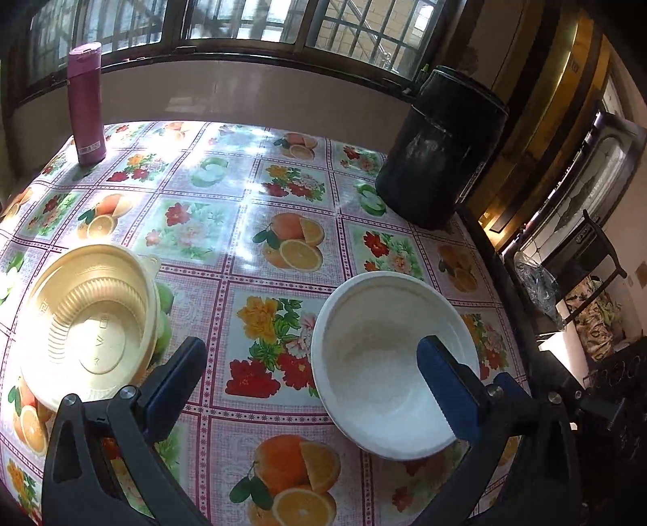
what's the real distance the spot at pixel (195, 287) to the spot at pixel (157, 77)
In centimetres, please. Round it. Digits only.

111

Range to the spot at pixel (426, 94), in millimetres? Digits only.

257

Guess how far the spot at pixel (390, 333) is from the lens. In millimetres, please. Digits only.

216

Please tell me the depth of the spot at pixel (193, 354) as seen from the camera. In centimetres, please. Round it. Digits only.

9

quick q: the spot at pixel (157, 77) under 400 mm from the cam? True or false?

False

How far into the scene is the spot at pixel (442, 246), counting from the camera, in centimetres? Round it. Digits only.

34

